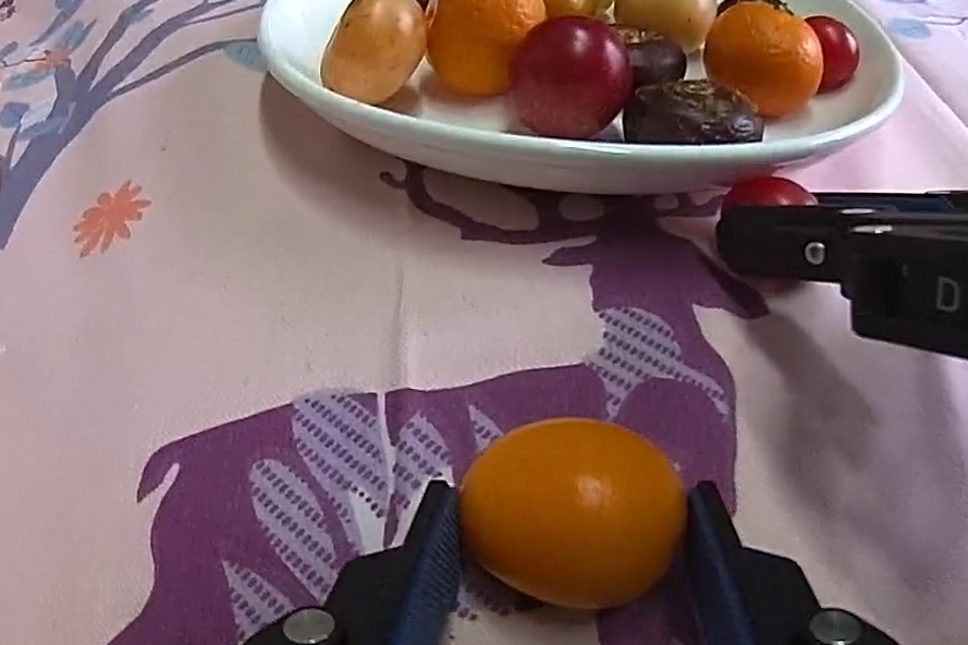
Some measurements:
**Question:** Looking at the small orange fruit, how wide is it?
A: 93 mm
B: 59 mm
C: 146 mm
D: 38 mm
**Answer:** D

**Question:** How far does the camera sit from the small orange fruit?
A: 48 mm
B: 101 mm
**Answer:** B

